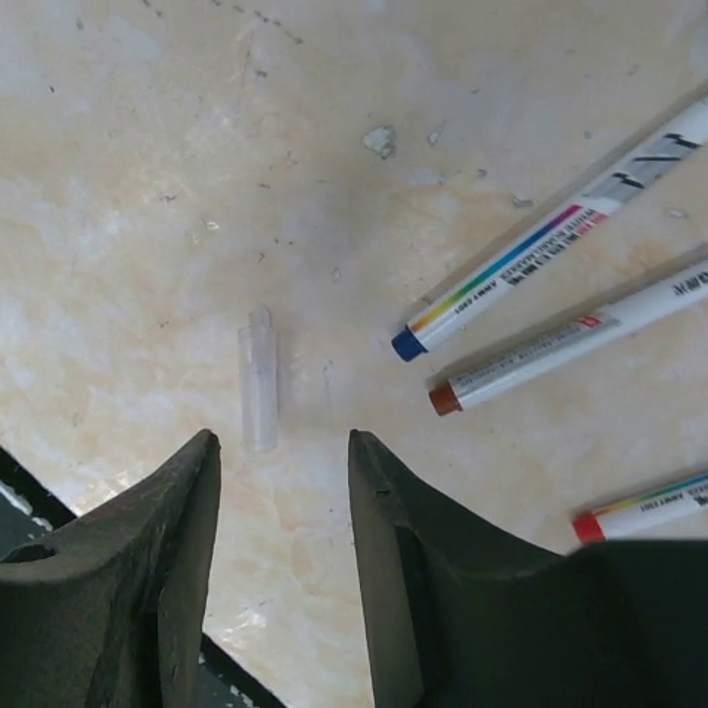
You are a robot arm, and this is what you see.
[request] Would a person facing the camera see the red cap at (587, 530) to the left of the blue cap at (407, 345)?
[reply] yes
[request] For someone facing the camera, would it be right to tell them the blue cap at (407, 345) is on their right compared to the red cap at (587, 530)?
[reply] yes
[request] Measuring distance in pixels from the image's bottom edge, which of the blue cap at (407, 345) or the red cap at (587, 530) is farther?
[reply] the blue cap
